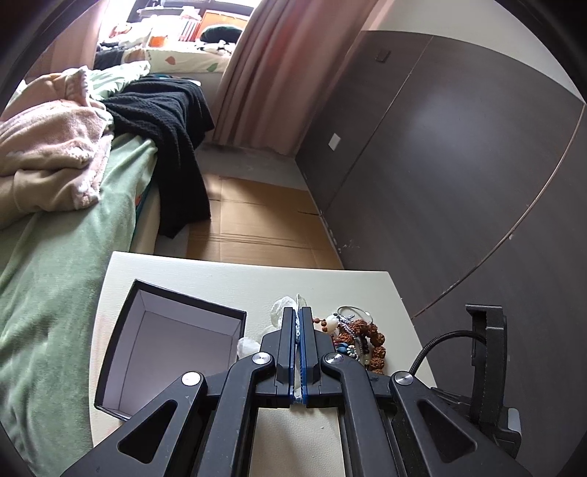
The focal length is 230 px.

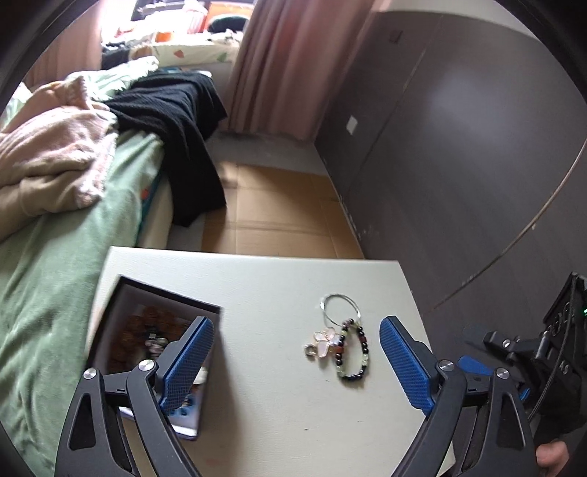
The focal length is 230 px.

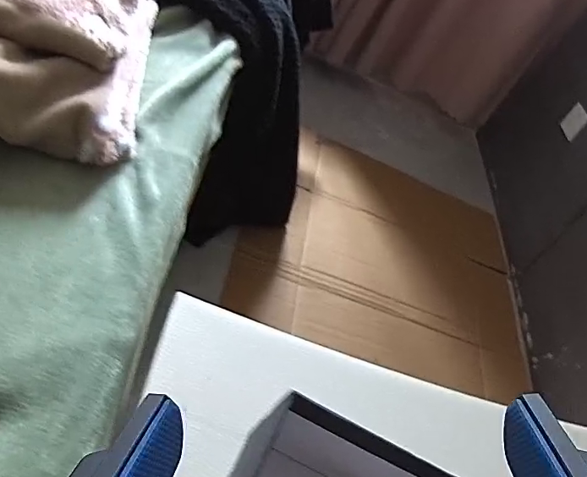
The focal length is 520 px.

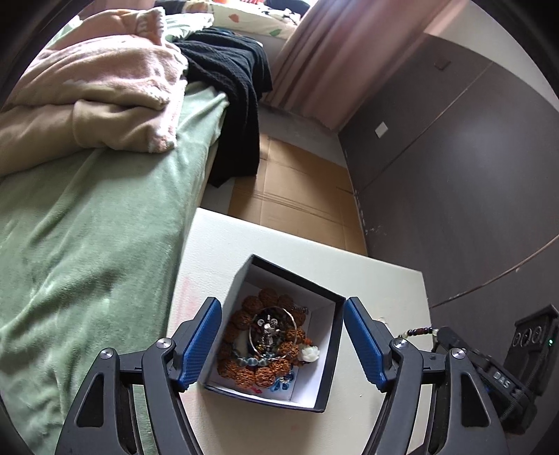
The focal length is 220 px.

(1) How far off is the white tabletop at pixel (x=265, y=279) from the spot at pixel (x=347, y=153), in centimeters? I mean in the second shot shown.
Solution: I get 108.7 centimetres.
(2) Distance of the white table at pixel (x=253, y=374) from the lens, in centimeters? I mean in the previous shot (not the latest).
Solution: Close to 28.5 centimetres.
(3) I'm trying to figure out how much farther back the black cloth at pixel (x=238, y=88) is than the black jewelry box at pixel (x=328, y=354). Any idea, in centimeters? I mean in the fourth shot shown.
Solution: Depth difference is 25.3 centimetres.
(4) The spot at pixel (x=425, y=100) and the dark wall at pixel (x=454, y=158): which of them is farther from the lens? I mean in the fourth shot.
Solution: The spot at pixel (x=425, y=100) is further away.
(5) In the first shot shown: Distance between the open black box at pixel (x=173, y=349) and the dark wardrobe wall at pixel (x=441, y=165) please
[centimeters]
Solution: Around 82.5 centimetres.
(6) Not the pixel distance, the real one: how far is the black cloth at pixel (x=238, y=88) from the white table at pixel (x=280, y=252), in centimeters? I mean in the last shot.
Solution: Looks like 44.6 centimetres.
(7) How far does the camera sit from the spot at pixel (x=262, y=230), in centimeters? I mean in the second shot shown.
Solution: Estimated at 90.7 centimetres.
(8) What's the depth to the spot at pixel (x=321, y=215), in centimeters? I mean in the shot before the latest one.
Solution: Approximately 110.2 centimetres.
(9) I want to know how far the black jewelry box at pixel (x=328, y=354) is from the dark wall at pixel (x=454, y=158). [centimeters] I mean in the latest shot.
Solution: Approximately 89.2 centimetres.
